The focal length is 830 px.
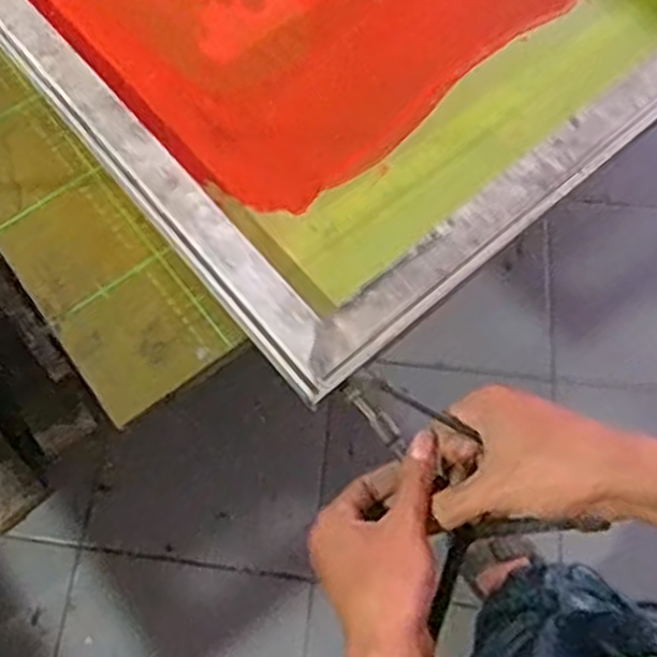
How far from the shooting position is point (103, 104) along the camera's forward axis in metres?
0.61

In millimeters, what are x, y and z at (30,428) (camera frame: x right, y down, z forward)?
(-556, 184, 1516)

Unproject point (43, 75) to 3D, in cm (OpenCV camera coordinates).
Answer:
(-22.8, -20.2, 62.5)

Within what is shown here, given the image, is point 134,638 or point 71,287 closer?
point 71,287

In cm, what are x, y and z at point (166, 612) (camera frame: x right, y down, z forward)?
(-28.5, 48.6, 147.3)

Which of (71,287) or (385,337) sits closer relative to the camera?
(385,337)

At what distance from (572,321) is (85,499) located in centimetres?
101.6

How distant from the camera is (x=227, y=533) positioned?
1.52 metres

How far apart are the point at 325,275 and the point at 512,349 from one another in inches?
45.44

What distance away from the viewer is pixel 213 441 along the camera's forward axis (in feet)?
5.04

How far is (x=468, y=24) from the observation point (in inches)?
27.57

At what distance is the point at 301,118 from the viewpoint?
649mm

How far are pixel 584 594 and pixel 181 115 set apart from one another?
0.57m

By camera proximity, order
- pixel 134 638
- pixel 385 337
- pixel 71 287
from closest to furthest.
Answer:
pixel 385 337 < pixel 71 287 < pixel 134 638

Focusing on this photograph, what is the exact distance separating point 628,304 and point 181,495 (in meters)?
0.98

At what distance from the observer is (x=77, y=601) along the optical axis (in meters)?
1.47

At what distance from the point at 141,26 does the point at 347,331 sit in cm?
34.3

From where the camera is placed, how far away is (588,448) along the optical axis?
477mm

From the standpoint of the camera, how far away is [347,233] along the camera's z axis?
0.61 metres

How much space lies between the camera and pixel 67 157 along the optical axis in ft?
2.21

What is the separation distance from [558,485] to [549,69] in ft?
1.19

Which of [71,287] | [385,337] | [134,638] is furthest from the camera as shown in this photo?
[134,638]
